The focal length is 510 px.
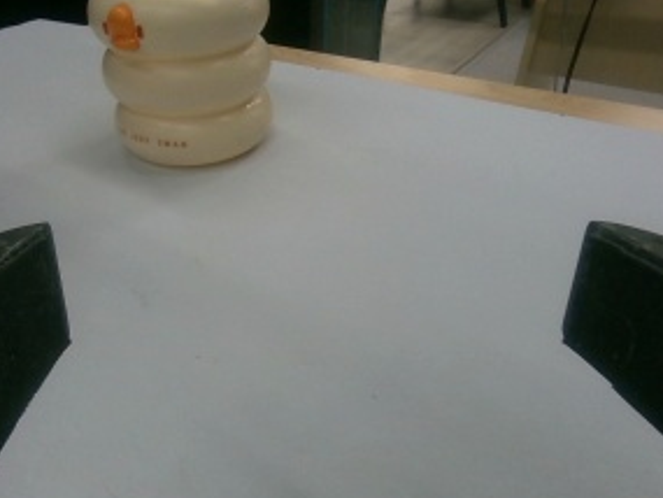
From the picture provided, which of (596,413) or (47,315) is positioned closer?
(47,315)

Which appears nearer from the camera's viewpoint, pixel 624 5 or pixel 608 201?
pixel 608 201

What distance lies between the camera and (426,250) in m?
0.248

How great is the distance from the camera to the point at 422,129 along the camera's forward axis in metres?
0.357

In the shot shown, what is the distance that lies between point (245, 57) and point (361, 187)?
99 mm

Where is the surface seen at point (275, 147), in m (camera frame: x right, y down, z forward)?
(-0.037, -0.067, 0.331)

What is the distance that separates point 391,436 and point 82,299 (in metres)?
0.143

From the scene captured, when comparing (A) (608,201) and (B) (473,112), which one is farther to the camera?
(B) (473,112)

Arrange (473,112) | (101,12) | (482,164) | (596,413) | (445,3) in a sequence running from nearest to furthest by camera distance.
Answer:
(596,413) < (101,12) < (482,164) < (473,112) < (445,3)

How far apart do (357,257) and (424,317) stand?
47mm

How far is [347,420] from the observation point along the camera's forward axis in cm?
17.2

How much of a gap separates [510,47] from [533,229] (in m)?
2.826

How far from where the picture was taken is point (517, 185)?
299 mm

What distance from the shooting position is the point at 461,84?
0.481 m

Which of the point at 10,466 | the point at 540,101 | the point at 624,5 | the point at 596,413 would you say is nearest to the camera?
the point at 10,466

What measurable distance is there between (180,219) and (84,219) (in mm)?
52

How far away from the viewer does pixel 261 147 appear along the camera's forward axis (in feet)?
1.086

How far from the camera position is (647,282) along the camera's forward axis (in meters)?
0.070

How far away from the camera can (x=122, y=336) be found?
0.198 meters

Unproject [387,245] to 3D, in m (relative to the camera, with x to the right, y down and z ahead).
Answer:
(0.027, -0.002, 0.251)

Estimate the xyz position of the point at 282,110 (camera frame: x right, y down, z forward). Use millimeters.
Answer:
(-37, -104, 379)

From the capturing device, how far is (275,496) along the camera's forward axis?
0.150 metres

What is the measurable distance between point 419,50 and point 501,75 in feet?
1.753
